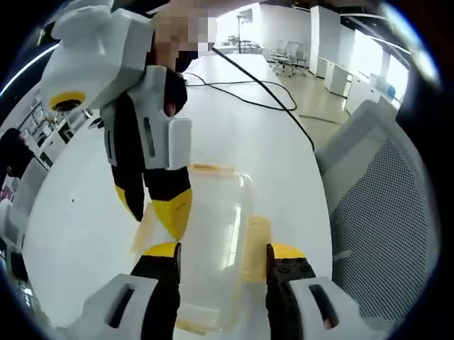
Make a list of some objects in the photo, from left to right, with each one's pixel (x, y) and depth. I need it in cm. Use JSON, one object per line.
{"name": "clear plastic container", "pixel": [213, 242], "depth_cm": 18.9}
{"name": "white office chair", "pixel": [293, 58], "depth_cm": 291.4}
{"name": "white cabinet", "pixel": [320, 71], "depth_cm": 283.4}

